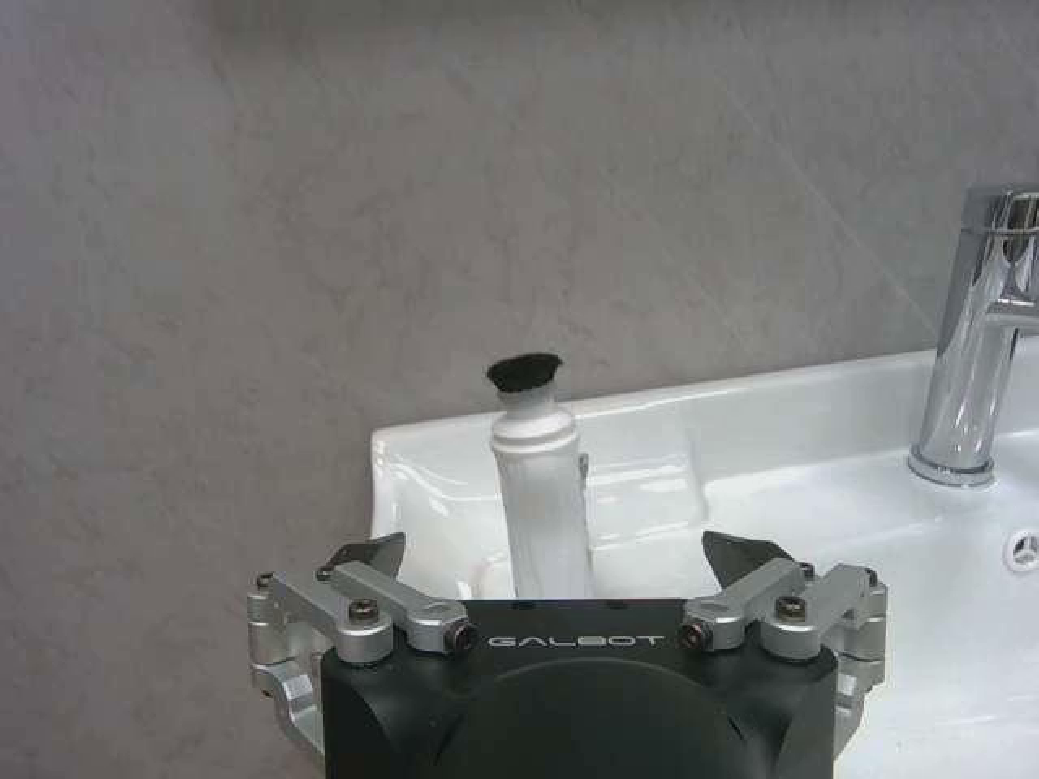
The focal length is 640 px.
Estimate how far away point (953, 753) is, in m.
0.362
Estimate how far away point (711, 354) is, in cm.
46.3
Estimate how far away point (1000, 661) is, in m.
0.394
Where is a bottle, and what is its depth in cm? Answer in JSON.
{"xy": [544, 489], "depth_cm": 27.1}
